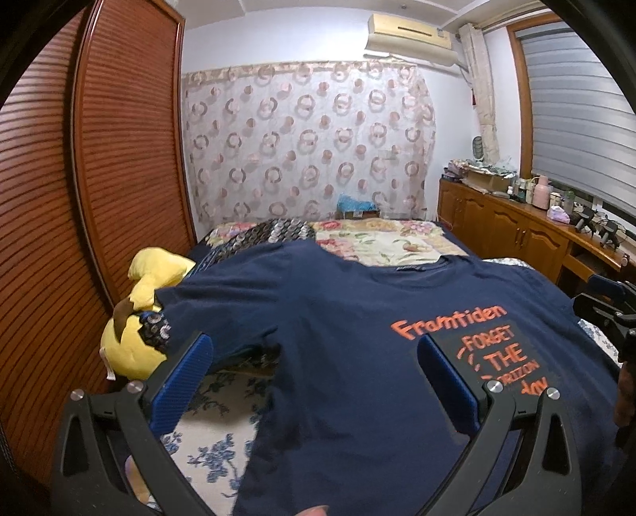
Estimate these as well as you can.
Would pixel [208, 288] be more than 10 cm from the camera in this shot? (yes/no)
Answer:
Yes.
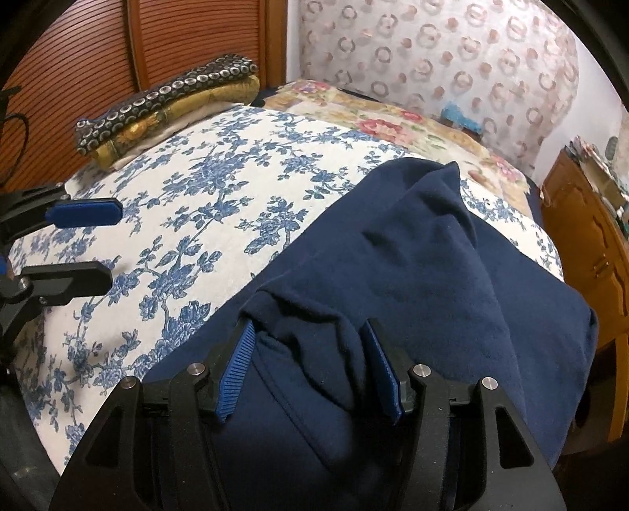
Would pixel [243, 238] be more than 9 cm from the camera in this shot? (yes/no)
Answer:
Yes.
